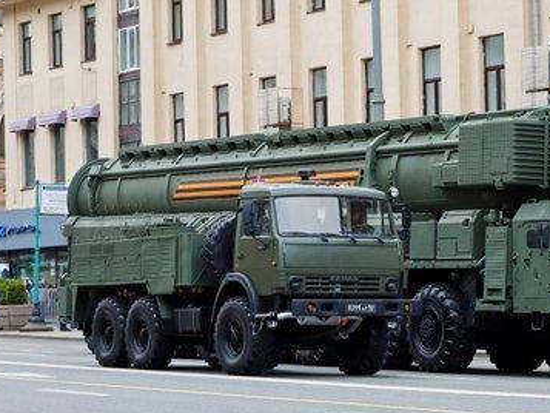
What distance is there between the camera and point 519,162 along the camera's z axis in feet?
93.6

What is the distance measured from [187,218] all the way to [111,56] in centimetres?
2766

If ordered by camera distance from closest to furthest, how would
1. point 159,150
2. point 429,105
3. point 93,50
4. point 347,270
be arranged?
point 347,270 < point 159,150 < point 429,105 < point 93,50

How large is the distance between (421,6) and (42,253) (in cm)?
1999

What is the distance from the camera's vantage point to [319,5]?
5045cm

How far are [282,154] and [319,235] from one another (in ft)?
13.3

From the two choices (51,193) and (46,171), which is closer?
(51,193)

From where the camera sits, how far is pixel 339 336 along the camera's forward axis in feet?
92.3

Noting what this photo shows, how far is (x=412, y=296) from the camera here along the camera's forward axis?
3052 cm

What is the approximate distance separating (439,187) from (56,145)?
33751 mm

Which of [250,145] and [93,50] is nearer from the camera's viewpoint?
[250,145]

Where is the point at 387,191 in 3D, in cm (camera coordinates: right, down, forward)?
(150, -20, 2935)

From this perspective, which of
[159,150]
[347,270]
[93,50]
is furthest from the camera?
[93,50]

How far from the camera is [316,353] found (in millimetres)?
30643

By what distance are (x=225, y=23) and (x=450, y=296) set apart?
25427mm

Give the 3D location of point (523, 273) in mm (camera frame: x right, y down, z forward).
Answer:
(3203, 866, 28535)

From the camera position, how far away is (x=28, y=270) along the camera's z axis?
6552 centimetres

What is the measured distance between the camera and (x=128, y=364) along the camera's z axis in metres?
31.8

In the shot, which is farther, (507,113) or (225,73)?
(225,73)

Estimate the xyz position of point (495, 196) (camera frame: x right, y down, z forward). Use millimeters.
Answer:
(2914, -133, 29204)

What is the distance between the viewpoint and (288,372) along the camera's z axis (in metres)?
29.9

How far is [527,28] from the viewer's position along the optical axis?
144 feet

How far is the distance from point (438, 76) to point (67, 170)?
17.2 meters
